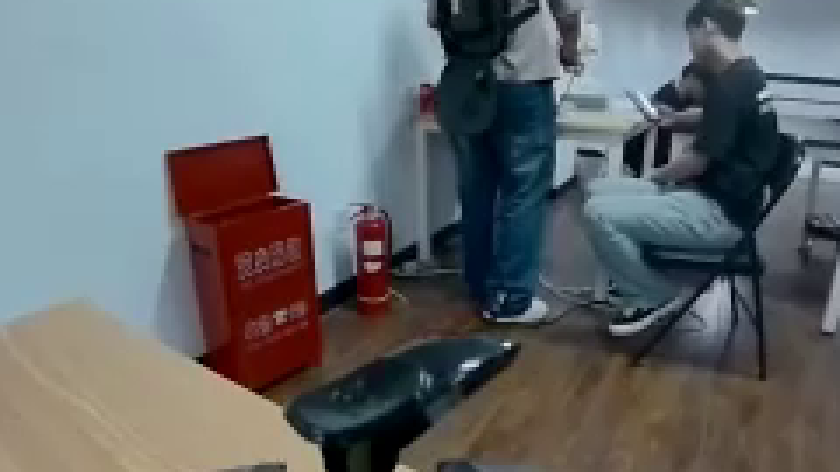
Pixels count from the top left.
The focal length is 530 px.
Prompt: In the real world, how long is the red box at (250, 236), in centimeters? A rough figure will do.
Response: 69 cm

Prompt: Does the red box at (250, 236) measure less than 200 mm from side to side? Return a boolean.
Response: False

